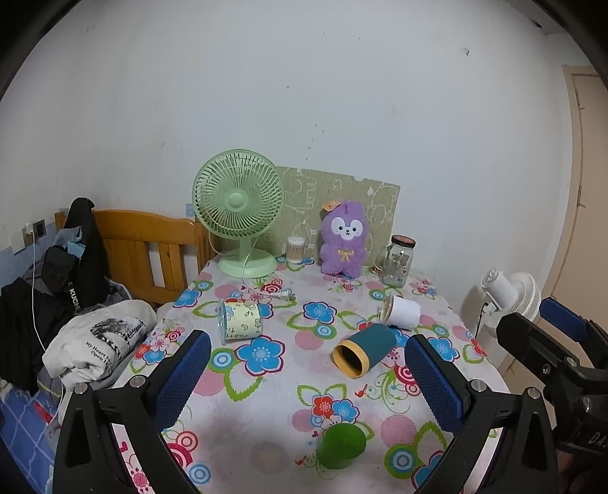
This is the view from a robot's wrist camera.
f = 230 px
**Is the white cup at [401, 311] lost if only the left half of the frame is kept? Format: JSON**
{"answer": "yes"}

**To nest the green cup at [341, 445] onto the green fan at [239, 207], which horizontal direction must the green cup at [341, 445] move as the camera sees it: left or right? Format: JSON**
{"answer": "left"}

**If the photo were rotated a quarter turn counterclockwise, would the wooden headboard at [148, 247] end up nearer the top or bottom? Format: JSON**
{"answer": "bottom"}

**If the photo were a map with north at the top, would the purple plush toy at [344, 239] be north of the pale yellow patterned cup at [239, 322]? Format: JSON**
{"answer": "yes"}

